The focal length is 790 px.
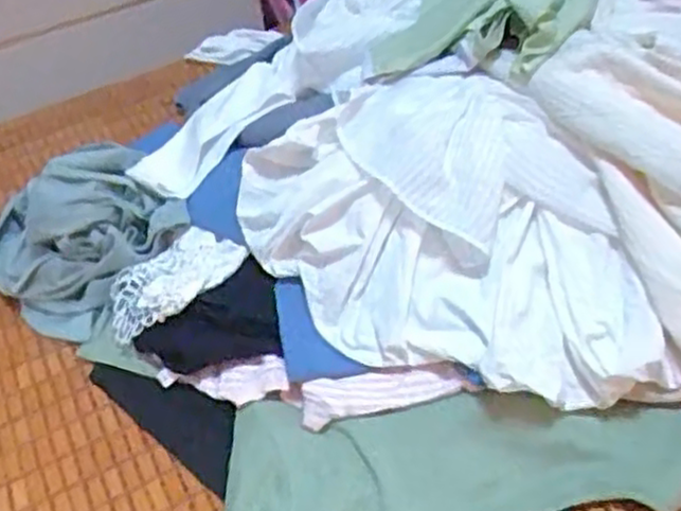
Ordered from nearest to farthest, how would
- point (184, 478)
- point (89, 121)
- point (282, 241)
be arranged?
point (184, 478), point (282, 241), point (89, 121)

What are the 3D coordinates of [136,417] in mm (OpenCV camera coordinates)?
(-181, 143, 712)

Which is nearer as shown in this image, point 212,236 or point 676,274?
point 676,274

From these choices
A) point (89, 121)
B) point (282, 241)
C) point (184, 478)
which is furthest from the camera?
point (89, 121)

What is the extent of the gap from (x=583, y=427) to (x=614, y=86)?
0.282m

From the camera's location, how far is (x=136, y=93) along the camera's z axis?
116.6cm

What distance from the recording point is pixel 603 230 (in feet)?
2.155

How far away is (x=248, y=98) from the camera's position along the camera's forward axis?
2.892ft

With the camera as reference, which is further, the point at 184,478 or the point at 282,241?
the point at 282,241

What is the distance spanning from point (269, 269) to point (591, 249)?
11.31 inches

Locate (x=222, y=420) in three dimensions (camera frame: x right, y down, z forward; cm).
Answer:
(-10.0, 14.0, 68.6)

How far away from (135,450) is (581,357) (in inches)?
14.93

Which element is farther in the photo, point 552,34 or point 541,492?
point 552,34

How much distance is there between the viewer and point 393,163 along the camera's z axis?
704 mm

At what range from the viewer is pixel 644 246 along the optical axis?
63.9cm

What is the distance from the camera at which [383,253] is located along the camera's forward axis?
2.261ft

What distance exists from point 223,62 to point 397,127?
0.552 metres

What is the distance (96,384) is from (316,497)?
0.255 meters

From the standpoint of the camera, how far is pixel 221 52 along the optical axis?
1.203m

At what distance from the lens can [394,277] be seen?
68.2 cm

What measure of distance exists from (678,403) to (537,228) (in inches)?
6.98

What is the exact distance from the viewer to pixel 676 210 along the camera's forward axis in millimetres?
622

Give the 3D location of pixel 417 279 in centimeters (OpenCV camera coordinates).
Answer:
(6.6, 2.0, 67.4)
